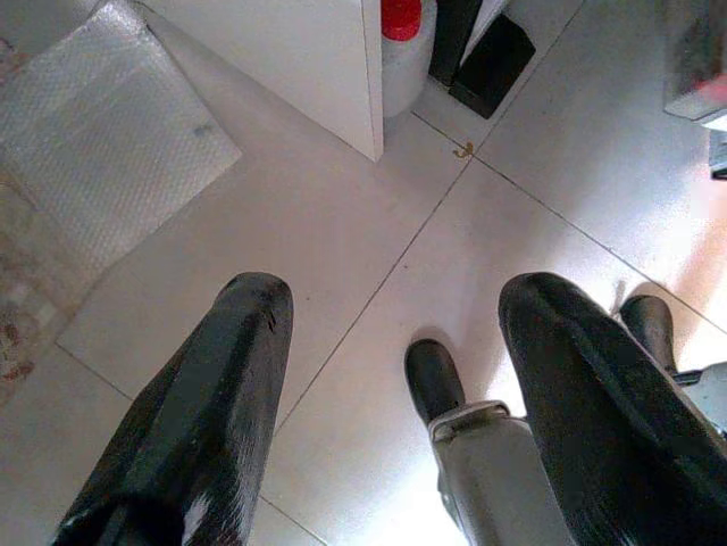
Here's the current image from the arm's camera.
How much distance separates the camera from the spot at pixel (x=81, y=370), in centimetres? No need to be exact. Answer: 67 cm.
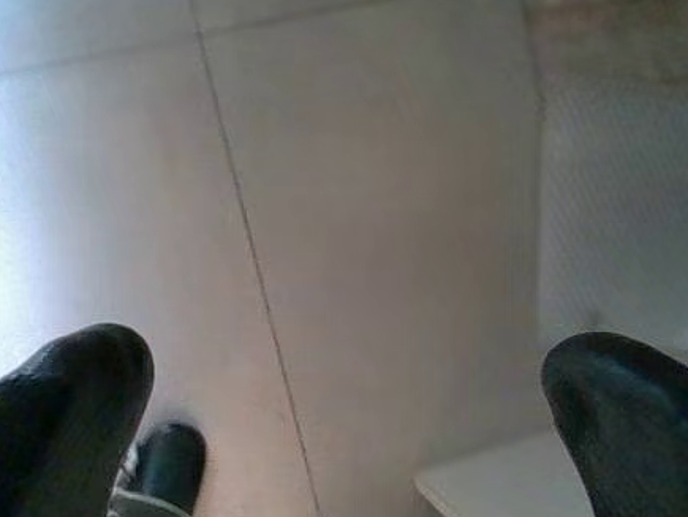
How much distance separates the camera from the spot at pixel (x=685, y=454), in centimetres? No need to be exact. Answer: 7 cm.
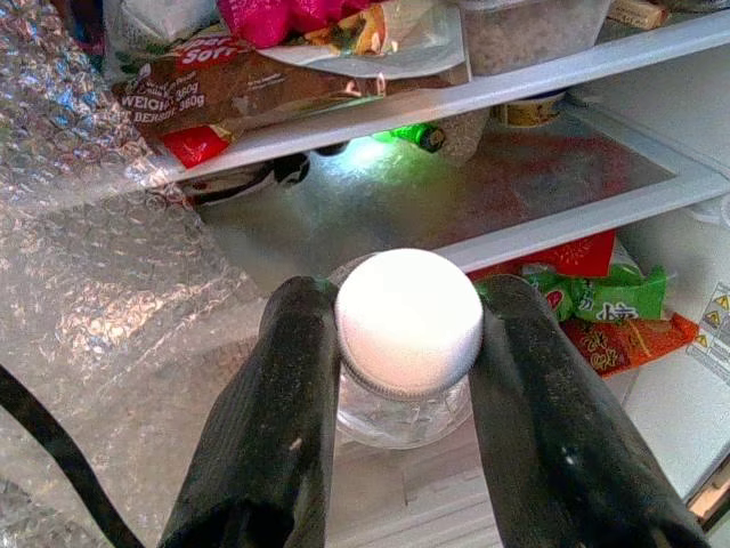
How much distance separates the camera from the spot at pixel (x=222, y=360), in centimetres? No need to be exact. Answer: 29 cm.
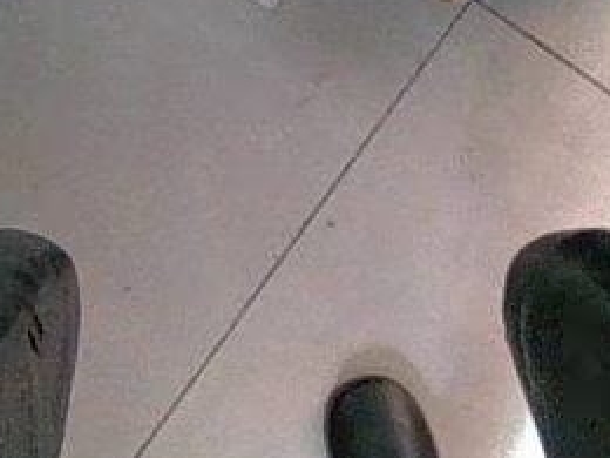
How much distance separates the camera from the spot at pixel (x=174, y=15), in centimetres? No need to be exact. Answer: 65 cm.
